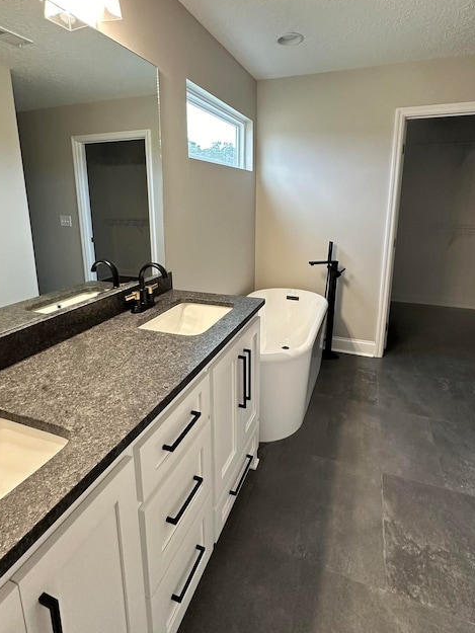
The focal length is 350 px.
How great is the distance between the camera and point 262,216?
11.0ft

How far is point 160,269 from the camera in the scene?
1.86m

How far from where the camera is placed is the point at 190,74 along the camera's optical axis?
6.23ft

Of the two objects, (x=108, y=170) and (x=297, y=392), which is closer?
(x=108, y=170)

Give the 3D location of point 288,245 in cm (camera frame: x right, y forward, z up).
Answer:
(49, 336, 71)

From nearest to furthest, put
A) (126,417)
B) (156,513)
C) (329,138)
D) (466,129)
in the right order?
(126,417) < (156,513) < (329,138) < (466,129)

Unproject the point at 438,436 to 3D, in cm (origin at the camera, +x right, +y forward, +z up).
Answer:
(125, 234, -72)

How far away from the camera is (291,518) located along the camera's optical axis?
1.79 m

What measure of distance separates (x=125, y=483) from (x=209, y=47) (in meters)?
2.40

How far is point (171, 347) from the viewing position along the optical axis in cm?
126

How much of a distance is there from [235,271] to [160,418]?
212 cm

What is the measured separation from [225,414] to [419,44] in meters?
2.69

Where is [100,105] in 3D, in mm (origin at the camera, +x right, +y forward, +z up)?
(-584, 1394, 902)

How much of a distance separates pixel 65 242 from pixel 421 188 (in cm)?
474

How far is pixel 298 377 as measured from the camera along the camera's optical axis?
7.29ft

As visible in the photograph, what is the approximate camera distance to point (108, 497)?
83 cm

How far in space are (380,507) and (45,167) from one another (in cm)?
209

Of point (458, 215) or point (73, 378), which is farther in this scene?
point (458, 215)

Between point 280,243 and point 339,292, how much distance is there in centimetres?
73

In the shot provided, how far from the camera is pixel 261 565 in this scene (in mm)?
1584

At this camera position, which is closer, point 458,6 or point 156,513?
point 156,513

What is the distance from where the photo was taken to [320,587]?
151 cm

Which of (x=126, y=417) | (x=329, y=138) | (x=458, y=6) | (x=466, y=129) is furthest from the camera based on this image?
(x=466, y=129)
